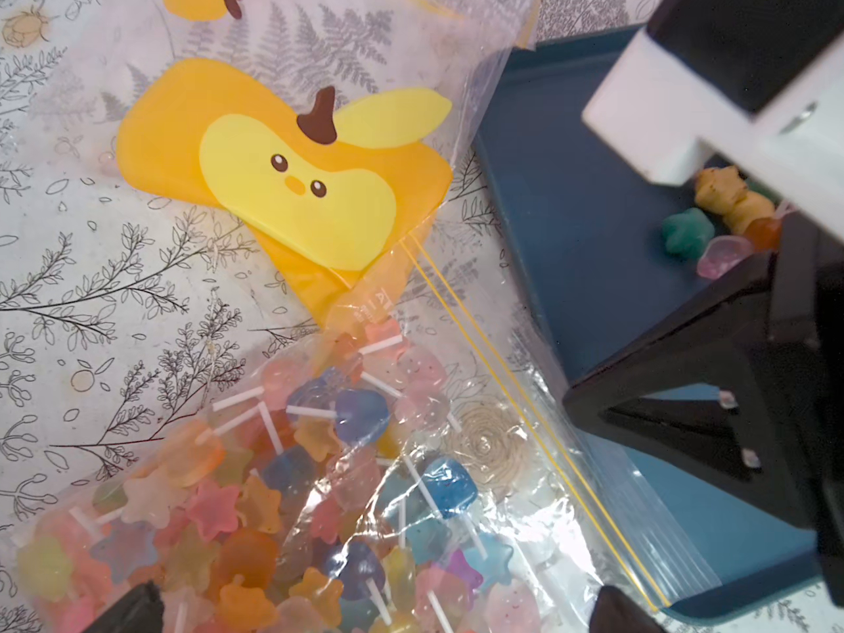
the ziploc bag at <280, 105> left or right of hand - Left.
EE-frame vertical error the ziploc bag at <280, 105> - 9 cm up.
the ziploc bag at <280, 105> ahead of fingertips along the gripper's pointing direction - 15 cm.
